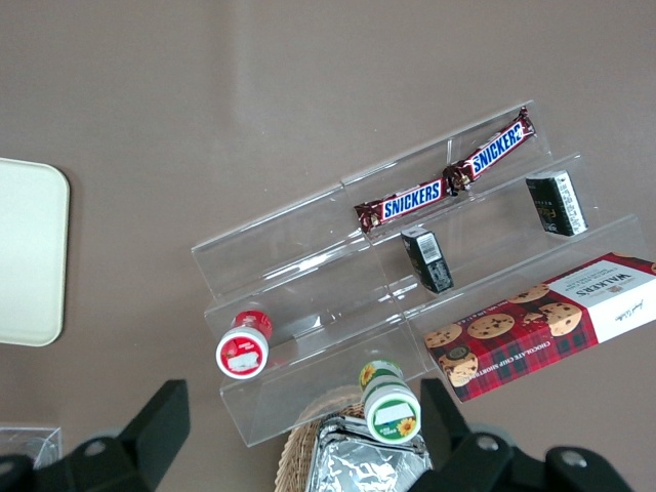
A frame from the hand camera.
Input: what is distance of the surface at (475, 117) to the camera
No need to be exact.
Output: 0.57 meters
Input: For this image, determine the depth of the surface at (404, 301). No need to be exact.
Output: 0.59 meters
Input: What distance is the surface at (524, 151) from the camera at? No need to be exact.
Output: 0.57 meters
Input: Estimate how far from the lens the surface at (423, 84) is. No need to be exact.
Output: 0.56 meters
Input: how far apart the surface at (289, 241) and the surface at (408, 466)
No need to be exact.
Output: 0.34 meters
Input: Tell me how far into the scene the surface at (408, 466) sits, measured from the camera. No need to be exact.
Output: 0.54 meters
Input: For this image, determine the depth of the surface at (289, 241). No need to be exact.
Output: 0.58 meters
Input: What's the distance to the surface at (156, 370) from the camera position? No need to be exact.
Output: 0.59 meters
